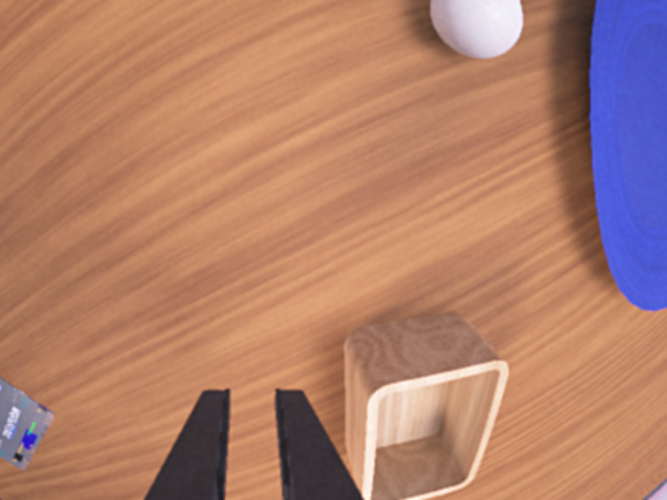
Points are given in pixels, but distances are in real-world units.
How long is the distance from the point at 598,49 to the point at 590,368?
0.222m

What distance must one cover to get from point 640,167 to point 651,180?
0.019 metres

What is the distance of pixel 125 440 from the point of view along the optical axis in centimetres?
18.4

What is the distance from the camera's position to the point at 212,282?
164 millimetres

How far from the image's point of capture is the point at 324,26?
13.9 cm

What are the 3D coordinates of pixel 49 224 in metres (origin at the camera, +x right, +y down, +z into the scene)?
(-0.126, -0.015, 0.138)

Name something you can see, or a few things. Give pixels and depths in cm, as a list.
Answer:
- card (7, 419): 16.2 cm
- plate (641, 136): 18.5 cm
- bulb (481, 7): 11.5 cm
- tray (420, 421): 21.6 cm

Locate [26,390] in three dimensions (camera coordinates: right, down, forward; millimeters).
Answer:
(-176, 80, 160)

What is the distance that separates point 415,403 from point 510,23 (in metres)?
0.197

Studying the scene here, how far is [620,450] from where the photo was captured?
0.327 m

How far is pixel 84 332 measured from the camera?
158 mm

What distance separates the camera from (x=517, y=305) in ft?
0.673

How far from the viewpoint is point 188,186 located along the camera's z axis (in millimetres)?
149

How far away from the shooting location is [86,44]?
119mm
